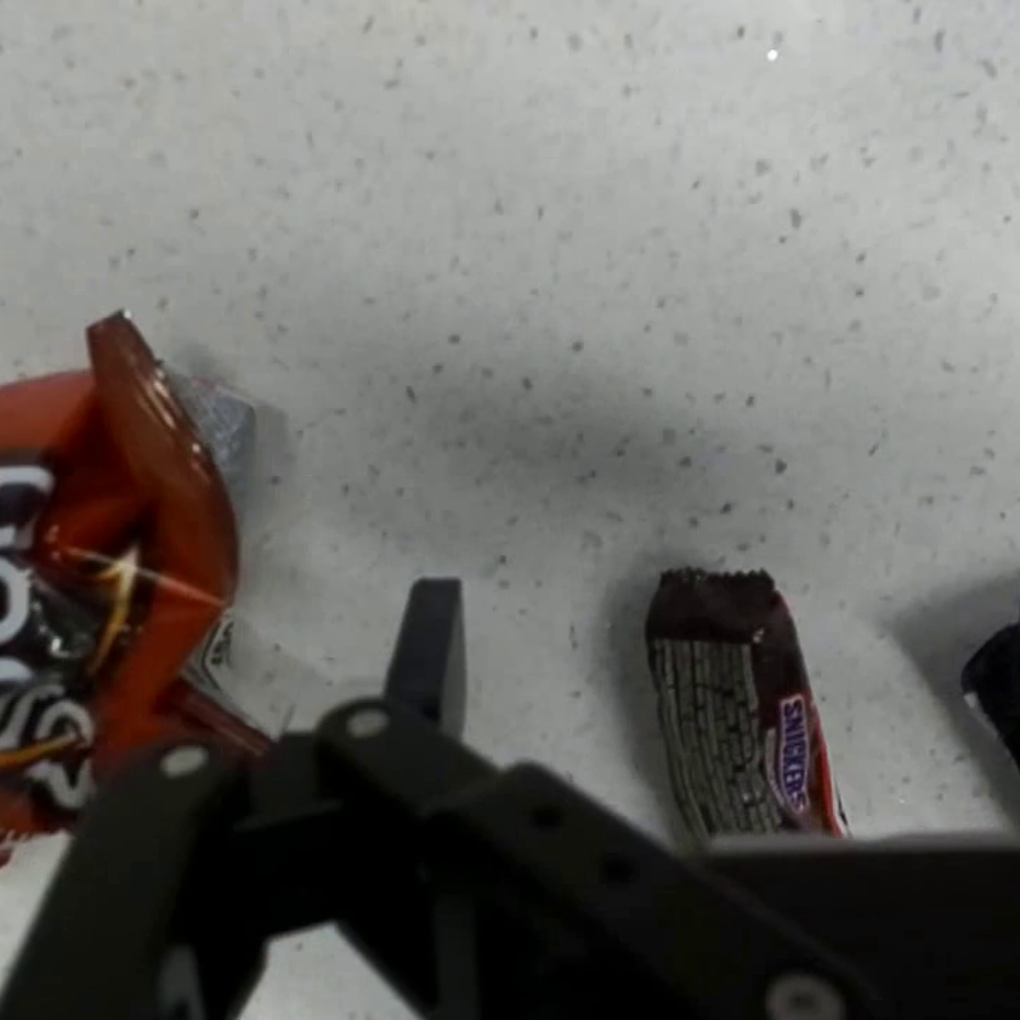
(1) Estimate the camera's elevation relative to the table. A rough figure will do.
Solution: Approximately 22 cm
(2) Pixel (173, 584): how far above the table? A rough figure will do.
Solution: Approximately 6 cm
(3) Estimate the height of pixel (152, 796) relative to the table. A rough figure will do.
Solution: Approximately 14 cm
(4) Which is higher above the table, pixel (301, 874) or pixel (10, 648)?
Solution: Pixel (301, 874)
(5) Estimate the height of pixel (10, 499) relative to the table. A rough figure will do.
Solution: Approximately 6 cm
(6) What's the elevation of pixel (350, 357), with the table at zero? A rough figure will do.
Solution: Approximately 0 cm
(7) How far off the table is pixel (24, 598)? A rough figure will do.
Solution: Approximately 7 cm
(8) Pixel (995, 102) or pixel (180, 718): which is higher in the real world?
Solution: Pixel (180, 718)
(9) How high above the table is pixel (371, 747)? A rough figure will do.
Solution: Approximately 13 cm
